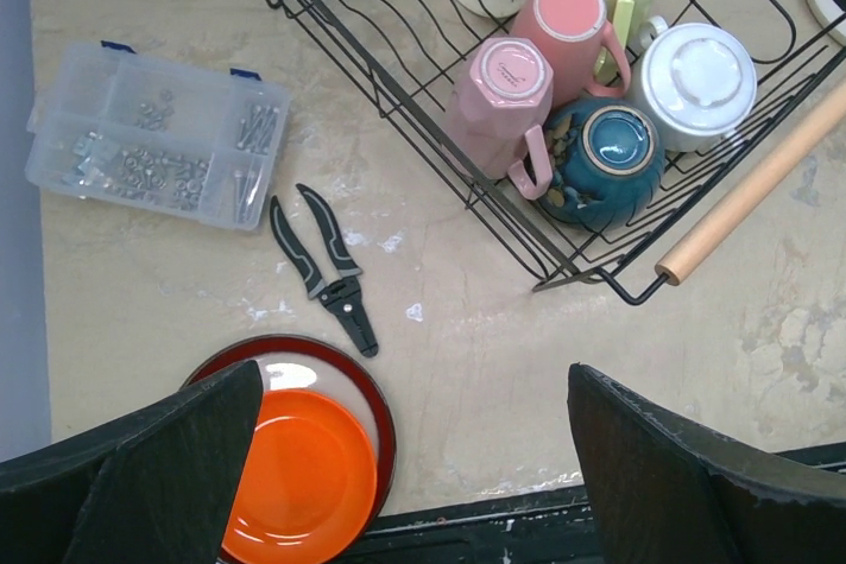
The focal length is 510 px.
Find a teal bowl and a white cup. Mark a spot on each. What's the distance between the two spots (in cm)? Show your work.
Teal bowl: pixel (604, 145), depth ≈ 41.9 cm
White cup: pixel (692, 89), depth ≈ 44.5 cm
Offset across the image ≈ 10.3 cm
Depth offset = 44.5 − 41.9 = 2.6 cm
Distance = √(offset across the image² + depth offset²) = √(10.3² + 2.6²) = 10.6 cm
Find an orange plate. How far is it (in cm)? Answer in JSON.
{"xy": [307, 486], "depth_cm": 44.5}
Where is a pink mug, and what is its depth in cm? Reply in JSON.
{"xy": [499, 101], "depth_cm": 37.0}
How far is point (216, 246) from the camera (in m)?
0.481
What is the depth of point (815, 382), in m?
0.499
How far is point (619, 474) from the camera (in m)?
0.106
